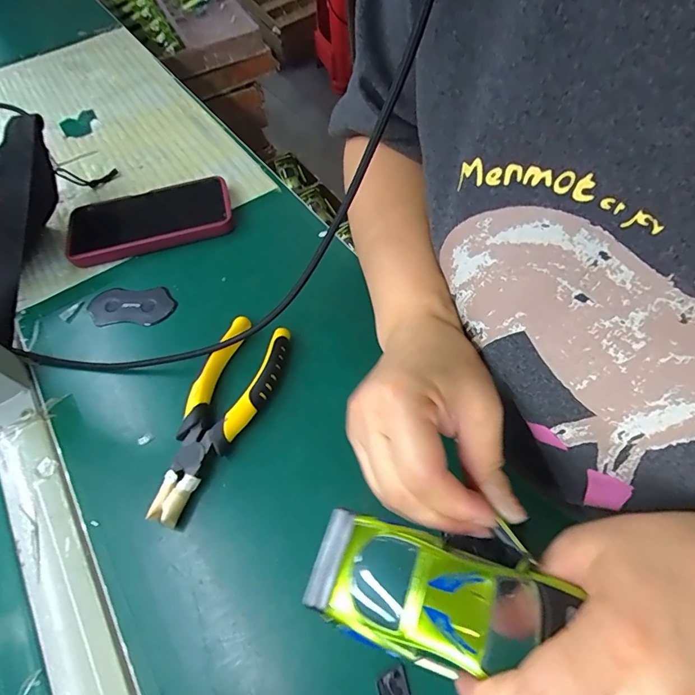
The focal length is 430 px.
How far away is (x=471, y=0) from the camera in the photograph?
196mm

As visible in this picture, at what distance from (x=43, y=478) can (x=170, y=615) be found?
141mm

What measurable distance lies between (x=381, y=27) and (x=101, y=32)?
0.664m

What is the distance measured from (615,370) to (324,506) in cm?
19.8

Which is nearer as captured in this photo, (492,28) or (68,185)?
(492,28)

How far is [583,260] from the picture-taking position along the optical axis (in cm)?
19.4

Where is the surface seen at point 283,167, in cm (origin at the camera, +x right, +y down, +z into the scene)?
(-15.7, -44.5, 105.7)

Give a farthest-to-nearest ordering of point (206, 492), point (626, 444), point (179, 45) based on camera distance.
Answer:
point (179, 45)
point (206, 492)
point (626, 444)

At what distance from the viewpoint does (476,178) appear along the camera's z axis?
0.215m

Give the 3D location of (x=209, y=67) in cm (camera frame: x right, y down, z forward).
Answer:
(-28.9, -58.5, 89.5)

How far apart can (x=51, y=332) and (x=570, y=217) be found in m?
0.415

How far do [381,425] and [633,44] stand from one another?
178 millimetres

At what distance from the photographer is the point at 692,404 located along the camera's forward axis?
180mm

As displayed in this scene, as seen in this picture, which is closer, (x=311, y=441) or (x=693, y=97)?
(x=693, y=97)

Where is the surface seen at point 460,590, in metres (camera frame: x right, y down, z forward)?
(0.046, 0.100, 0.176)

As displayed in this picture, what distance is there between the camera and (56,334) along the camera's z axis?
0.384 meters

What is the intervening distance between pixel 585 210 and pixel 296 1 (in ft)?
7.430

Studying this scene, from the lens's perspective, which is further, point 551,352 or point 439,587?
point 551,352

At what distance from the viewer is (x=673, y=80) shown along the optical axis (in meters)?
0.153

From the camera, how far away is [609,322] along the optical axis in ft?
0.637

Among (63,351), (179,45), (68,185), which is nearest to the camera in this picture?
(63,351)

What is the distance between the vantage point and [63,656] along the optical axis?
0.256 metres

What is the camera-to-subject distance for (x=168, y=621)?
0.874 ft
